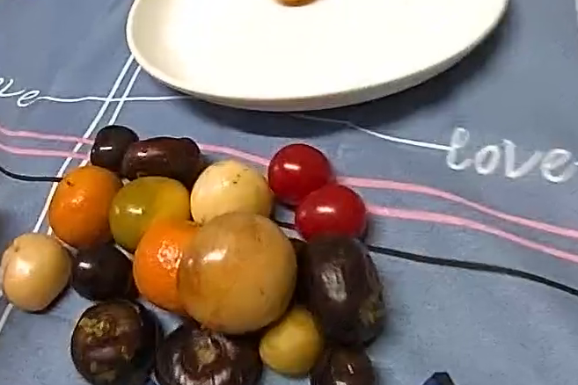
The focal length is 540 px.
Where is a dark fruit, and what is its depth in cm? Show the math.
Pixel: (210, 370)
Endpoints: (157, 355), (257, 383)
Size in pixels = sqrt((257 - 157)^2 + (383 - 355)^2) = 104 px
True size ≈ 4.3 cm
Depth = focal length * true size / size in pixels = 540 * 4.3 / 104 = 22.3 cm
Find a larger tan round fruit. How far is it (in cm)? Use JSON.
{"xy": [34, 271], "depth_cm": 25.0}
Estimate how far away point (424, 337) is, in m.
0.216
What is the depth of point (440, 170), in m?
0.260
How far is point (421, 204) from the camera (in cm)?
25.1
